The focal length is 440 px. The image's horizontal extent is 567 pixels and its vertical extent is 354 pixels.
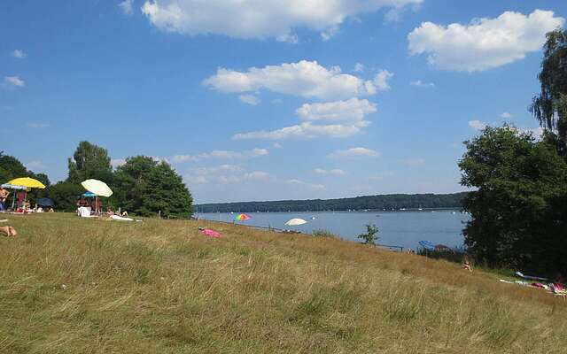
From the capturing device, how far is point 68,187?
67250 mm

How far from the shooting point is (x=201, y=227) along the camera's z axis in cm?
1861

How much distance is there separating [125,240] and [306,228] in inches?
2711

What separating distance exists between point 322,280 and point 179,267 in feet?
9.21

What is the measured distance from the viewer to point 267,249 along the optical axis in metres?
13.0

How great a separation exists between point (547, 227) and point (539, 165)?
4055 millimetres

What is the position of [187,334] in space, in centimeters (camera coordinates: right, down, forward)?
(-102, 167, 461)

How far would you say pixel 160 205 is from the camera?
71438mm

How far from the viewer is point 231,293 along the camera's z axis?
6.24 metres

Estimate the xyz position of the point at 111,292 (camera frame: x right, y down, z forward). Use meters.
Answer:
(-2.18, 1.46, 5.51)

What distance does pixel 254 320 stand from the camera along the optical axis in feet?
17.6

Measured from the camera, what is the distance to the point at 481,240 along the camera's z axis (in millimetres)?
31172

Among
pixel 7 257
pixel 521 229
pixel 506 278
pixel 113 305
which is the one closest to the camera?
pixel 113 305

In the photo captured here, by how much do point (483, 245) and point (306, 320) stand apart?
2894 cm

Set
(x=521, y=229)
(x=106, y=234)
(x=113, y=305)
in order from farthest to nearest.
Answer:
(x=521, y=229), (x=106, y=234), (x=113, y=305)

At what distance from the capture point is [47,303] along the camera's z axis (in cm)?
487

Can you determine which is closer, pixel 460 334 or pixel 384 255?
pixel 460 334

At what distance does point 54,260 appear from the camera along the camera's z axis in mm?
6191

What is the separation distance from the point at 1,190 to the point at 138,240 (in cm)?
952

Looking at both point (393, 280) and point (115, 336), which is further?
point (393, 280)

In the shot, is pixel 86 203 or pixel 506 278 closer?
pixel 506 278

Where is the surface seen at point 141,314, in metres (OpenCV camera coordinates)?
(-1.63, 1.58, 4.99)

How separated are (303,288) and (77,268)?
345 centimetres
